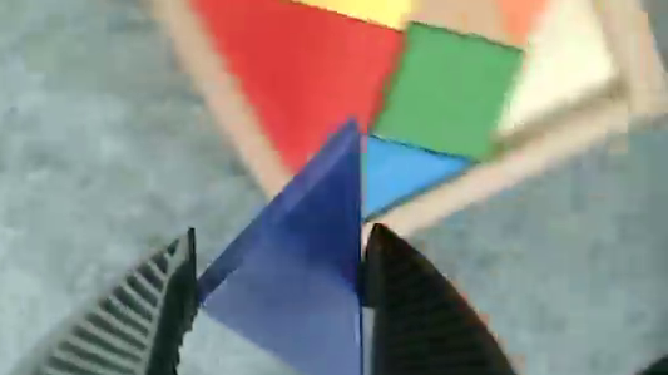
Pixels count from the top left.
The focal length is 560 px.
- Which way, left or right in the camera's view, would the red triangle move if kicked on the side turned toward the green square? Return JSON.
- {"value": "left"}
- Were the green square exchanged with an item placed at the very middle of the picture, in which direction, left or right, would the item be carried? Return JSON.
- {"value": "right"}
